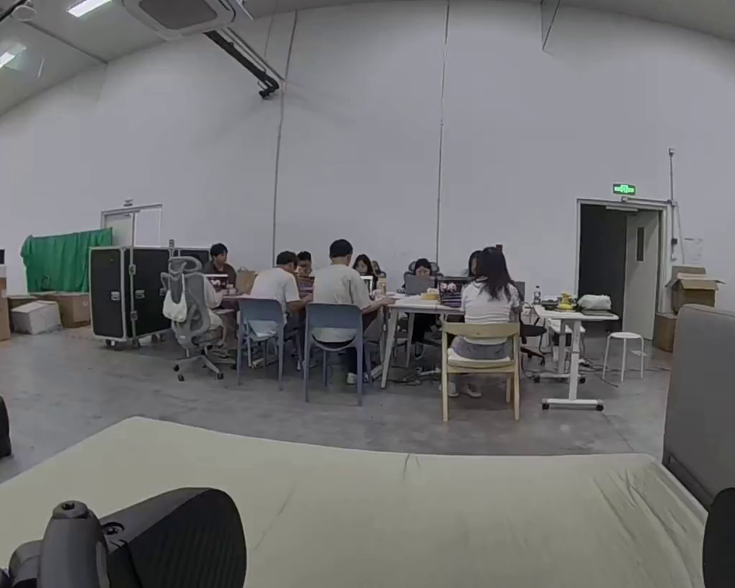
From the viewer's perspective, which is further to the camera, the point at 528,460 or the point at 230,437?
the point at 230,437

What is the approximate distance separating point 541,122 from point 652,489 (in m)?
5.728

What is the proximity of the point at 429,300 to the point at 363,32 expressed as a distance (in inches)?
188.56

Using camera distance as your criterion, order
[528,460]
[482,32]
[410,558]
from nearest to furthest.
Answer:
[410,558], [528,460], [482,32]

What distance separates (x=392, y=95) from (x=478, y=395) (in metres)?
4.659

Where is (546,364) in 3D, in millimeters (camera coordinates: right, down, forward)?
(1898, 771, 4069)

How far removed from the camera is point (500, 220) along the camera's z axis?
5599 mm

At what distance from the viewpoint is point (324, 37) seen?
6.000 m

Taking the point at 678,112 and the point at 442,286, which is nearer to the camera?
the point at 442,286

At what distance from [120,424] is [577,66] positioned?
6.814 metres

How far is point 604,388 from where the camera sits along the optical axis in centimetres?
329.0

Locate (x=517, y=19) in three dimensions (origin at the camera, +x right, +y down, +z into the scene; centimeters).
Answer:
(209.7, -438.7, 528.3)

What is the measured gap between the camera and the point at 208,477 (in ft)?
3.604

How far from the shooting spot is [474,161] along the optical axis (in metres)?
5.615

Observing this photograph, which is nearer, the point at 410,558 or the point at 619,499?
the point at 410,558

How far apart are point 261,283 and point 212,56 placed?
5.378 meters

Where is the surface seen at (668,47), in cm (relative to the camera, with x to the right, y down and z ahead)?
(463.0, -420.8, 467.4)

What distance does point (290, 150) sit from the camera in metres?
6.234

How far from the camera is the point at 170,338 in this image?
589.3 cm

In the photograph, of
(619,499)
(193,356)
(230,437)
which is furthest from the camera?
(193,356)

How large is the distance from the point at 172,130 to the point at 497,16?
5.839m

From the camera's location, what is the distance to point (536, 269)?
217.94 inches

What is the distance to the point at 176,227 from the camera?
680.8cm
